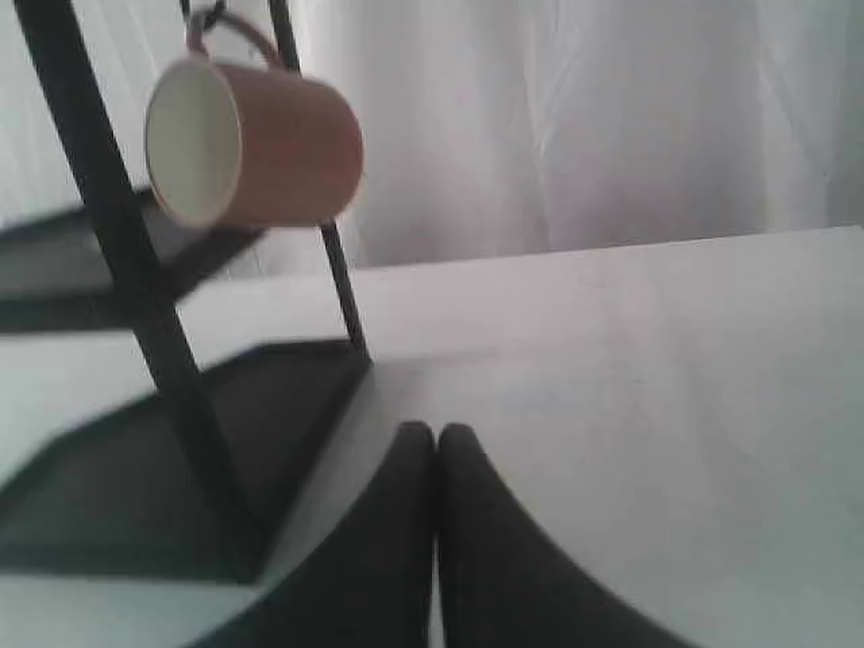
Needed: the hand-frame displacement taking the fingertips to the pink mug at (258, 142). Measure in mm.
81 mm left, 29 mm up and 232 mm forward, relative to the hand.

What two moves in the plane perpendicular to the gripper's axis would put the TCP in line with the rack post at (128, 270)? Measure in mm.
To line the gripper up with the rack post at (128, 270) in its own frame, it should move 138 mm left and 26 mm down.

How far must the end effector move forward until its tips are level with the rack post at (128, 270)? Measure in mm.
About 197 mm along the axis.

